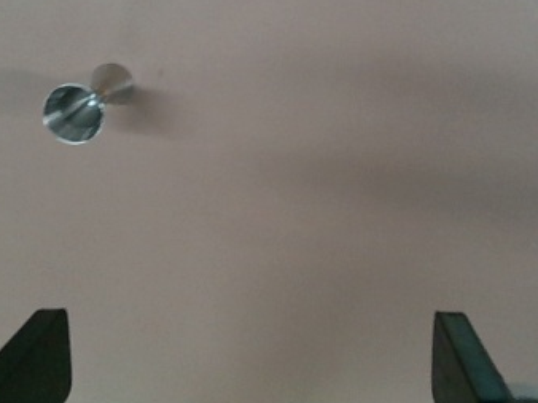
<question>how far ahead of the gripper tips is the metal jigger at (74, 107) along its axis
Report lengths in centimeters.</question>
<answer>34.0 cm along the approach axis.</answer>
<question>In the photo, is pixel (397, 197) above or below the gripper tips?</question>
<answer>Pixel (397, 197) appears above the gripper tips in the photo.</answer>
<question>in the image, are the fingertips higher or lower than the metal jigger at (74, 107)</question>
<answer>The fingertips are lower in the image.</answer>
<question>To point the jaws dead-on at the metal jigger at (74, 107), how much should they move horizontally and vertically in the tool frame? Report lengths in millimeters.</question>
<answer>It's 165 mm left and 39 mm up in the gripper's frame.</answer>
